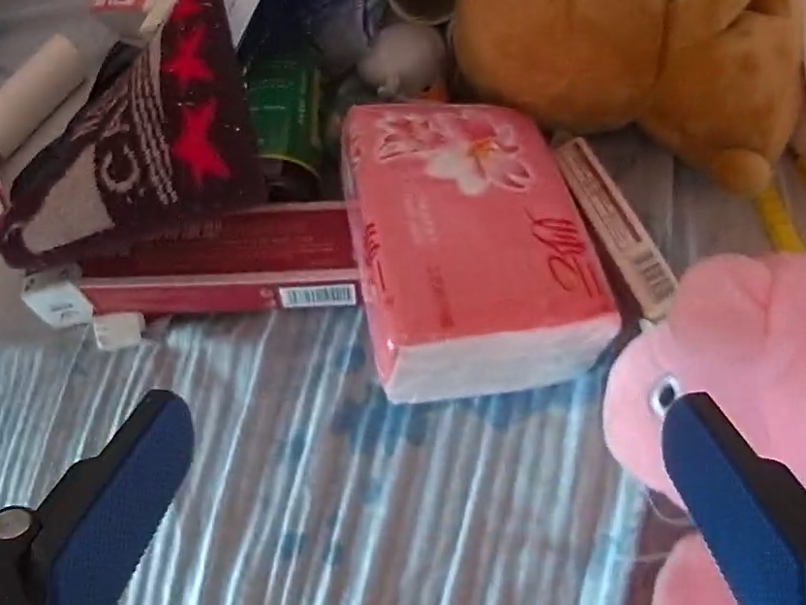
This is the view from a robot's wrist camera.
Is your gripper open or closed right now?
It is open.
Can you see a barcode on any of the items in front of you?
Yes, I can see a barcode.
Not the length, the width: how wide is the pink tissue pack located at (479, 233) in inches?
3 inches
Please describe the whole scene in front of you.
I see a cluttered, striped fabric surface with a pink tissue pack near the middle and a long dark red box beside it. A brown plush is at the top right and a pink plush is on the right, while a dark knitted item with red stars lies at the upper left. My two blue-padded gripper fingers show at the bottom corners.
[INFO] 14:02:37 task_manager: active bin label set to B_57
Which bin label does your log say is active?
B_57
